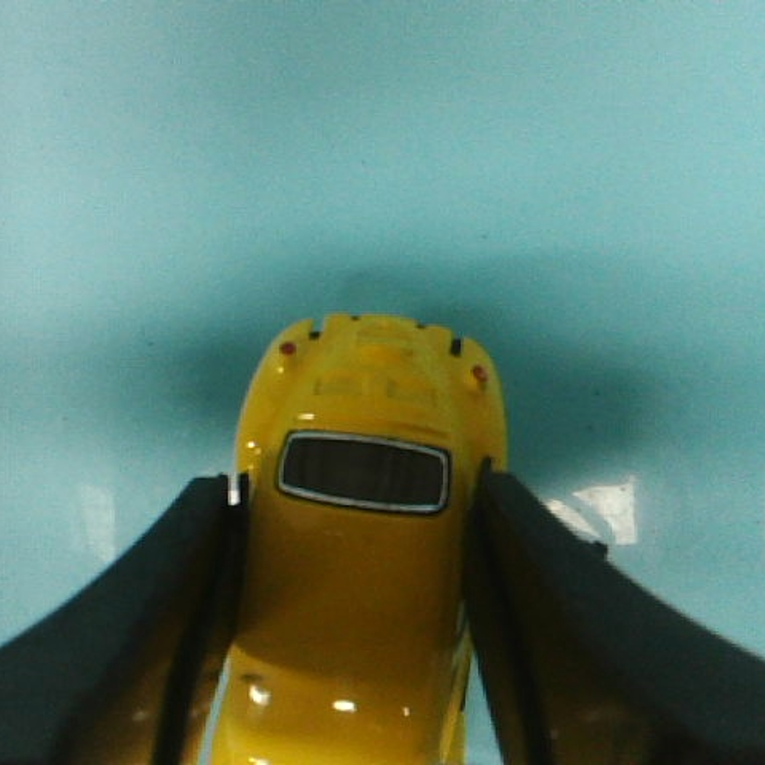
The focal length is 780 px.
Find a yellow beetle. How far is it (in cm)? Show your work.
Location: (364, 541)
Edge pixels: (248, 536), (462, 553)
Apparent span = √((462 - 248)² + (553 - 536)²) = 215 px
Physical span ≈ 3.2 cm
Distance from the camera = focal length × physical span / apparent span = 780 × 3.2 / 215 = 11.6 cm
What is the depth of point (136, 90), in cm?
17.2
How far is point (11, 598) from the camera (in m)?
0.178
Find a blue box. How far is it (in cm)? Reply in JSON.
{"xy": [317, 176], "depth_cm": 16.9}
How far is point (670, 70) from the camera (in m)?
0.164
